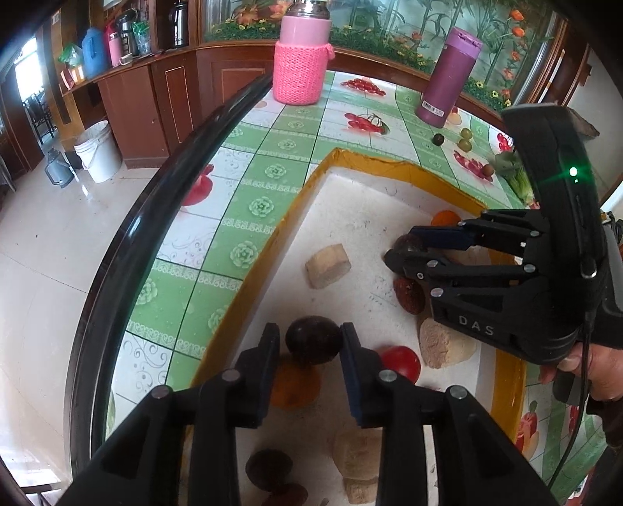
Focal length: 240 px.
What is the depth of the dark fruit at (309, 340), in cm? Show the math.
Actual size ≈ 2.7 cm
Endpoints: (286, 345), (341, 334)
Apparent size = √((341 − 286)² + (345 − 334)²) = 56 px
Distance = focal length × actual size ÷ apparent size = 240 × 2.7 ÷ 56 = 11.6 cm
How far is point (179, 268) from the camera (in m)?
0.157
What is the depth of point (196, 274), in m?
0.157
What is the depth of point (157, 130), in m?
0.972
